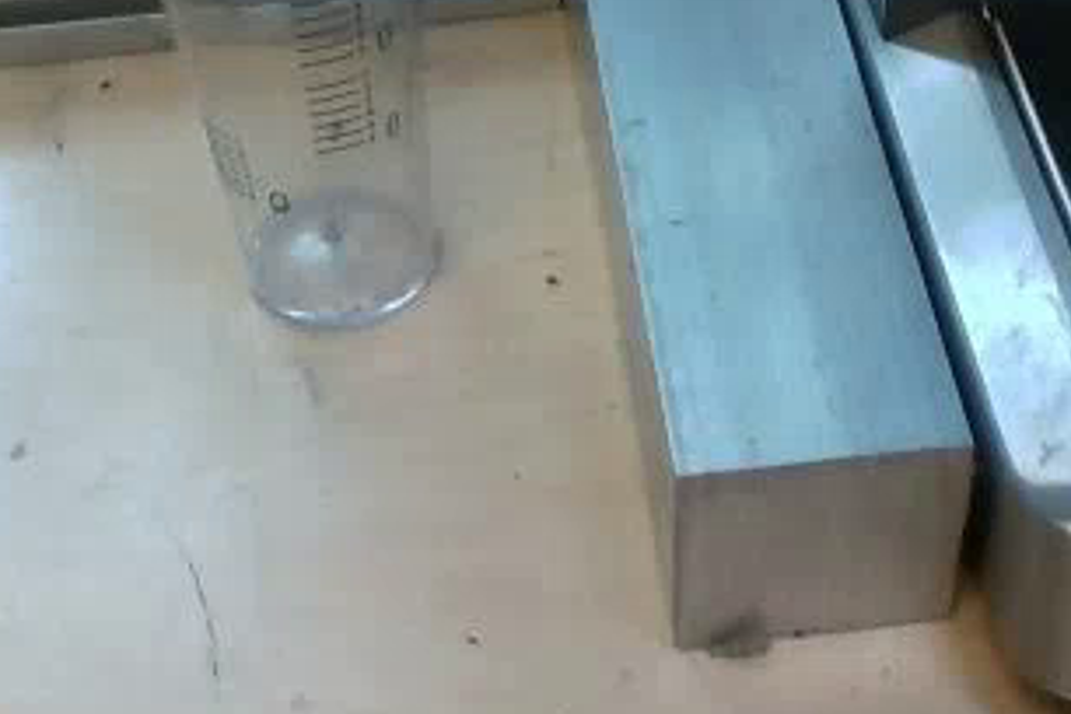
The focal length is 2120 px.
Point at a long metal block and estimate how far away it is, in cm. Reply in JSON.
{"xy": [803, 414], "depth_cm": 35.5}
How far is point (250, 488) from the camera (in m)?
0.410
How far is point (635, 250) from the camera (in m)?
0.383
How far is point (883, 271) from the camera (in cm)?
37.6
